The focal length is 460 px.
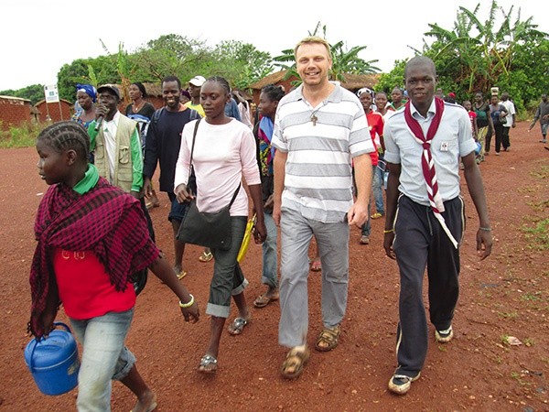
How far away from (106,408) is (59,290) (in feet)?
2.06

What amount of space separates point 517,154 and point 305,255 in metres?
12.1

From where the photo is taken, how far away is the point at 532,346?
11.3ft

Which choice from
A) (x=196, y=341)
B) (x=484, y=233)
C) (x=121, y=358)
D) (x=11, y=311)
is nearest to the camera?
(x=121, y=358)

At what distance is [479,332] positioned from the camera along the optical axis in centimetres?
365

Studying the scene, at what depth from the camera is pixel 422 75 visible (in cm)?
294

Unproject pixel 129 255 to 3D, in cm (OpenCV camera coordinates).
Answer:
(-72, 25, 230)

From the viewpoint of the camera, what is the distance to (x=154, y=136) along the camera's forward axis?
4934mm

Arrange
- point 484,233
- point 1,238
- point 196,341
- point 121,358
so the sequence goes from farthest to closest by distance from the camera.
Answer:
point 1,238 > point 196,341 > point 484,233 > point 121,358

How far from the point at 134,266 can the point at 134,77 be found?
90.7 feet

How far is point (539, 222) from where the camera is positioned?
256 inches

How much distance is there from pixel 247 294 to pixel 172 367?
1327 millimetres

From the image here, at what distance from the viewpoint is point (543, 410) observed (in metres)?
2.74

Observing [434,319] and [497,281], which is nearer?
[434,319]

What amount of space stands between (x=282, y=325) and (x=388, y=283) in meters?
1.85

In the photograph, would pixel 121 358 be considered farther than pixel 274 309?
No

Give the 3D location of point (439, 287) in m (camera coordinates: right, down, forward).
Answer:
(1.15, 0.57, 3.25)

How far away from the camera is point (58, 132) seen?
7.14 ft

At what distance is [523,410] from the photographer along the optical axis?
276 centimetres

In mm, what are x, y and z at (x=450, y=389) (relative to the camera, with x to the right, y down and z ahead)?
(1120, 1167, 2955)

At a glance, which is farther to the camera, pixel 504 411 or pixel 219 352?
pixel 219 352

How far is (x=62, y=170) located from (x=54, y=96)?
54.1 feet

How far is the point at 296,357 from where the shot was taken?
313cm
